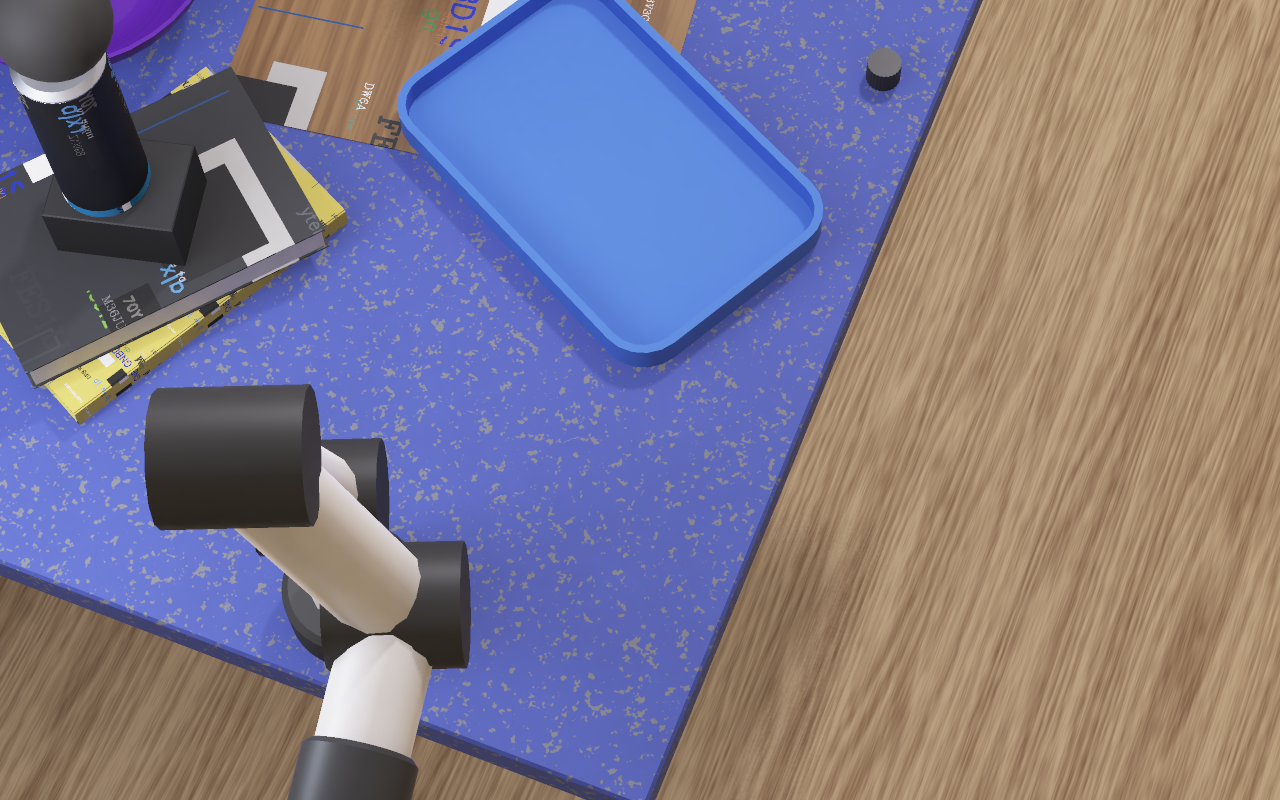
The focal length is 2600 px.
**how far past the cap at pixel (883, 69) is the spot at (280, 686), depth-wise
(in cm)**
~70 cm

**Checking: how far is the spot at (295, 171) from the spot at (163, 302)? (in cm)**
~13 cm

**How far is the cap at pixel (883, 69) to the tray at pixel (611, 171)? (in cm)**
~18 cm

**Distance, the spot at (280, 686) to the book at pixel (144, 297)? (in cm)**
~84 cm

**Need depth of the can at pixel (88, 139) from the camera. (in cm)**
~145 cm

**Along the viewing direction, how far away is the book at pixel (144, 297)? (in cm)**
~155 cm

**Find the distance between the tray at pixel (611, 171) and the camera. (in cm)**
~162 cm

